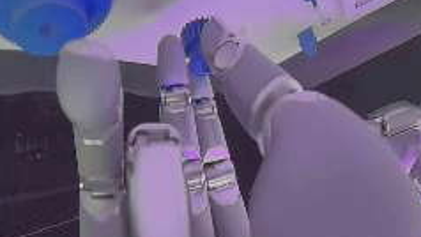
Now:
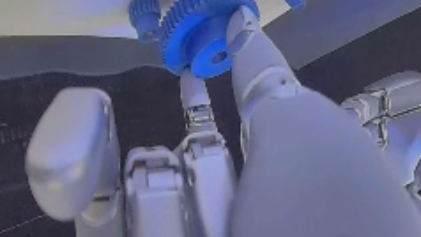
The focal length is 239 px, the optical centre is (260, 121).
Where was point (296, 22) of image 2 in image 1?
[306, 59]
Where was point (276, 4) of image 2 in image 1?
[292, 47]
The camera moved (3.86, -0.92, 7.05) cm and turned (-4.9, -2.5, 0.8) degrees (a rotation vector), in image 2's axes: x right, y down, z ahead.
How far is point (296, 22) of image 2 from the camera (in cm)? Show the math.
Match in image 1: (306, 59)
Lens distortion: too large to triangulate
Depth ≈ 31.5 cm
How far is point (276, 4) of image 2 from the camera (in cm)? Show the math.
Match in image 1: (292, 47)
Lens distortion: too large to triangulate
Depth ≈ 23.8 cm
